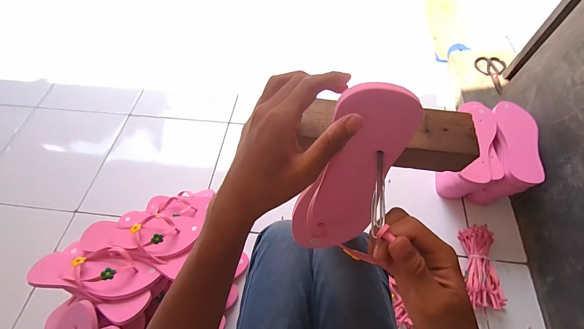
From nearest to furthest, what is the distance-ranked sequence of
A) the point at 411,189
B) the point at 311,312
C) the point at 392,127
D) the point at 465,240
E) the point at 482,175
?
the point at 392,127 < the point at 311,312 < the point at 482,175 < the point at 465,240 < the point at 411,189

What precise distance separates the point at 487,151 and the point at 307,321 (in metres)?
0.582

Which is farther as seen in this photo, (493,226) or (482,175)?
(493,226)

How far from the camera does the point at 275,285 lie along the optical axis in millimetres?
454

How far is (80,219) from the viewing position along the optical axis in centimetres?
85.9

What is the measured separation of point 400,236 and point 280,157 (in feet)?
0.374

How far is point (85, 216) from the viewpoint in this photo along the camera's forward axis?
2.840ft

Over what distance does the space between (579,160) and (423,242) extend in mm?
691

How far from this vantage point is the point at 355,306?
0.420 m

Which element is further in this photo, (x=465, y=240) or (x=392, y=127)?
(x=465, y=240)

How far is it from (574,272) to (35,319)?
130.4 cm

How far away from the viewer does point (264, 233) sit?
0.527 meters

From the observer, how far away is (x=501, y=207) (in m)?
0.806

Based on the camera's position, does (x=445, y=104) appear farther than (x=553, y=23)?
Yes

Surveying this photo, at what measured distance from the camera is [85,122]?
1324 mm

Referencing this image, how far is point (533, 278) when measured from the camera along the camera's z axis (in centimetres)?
70.7

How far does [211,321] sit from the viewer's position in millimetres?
290

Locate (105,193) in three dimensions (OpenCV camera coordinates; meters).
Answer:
(-0.622, 0.095, 0.924)

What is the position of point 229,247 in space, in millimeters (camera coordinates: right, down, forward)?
(-58, 77, 256)

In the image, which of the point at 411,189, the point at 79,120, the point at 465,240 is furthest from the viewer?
the point at 79,120

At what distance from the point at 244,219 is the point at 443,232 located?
748 millimetres

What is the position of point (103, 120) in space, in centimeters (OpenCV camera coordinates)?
(-96.6, -22.4, 141.6)

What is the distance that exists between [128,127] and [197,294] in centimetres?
98.0
